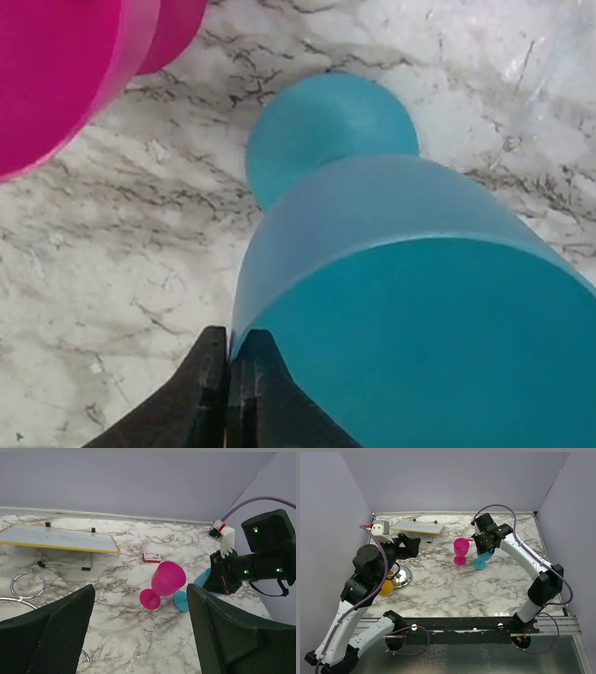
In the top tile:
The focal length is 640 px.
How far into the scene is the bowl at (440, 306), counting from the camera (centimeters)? Roughly 18.8 centimeters
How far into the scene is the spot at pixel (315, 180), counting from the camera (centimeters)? Roughly 16.8 centimeters
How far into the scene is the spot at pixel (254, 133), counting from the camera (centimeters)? Roughly 27.5 centimeters
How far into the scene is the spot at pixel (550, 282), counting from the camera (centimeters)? Roughly 15.5 centimeters
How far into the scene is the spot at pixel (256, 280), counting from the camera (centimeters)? Roughly 14.0 centimeters
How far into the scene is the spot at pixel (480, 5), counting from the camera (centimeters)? Roughly 27.9 centimeters
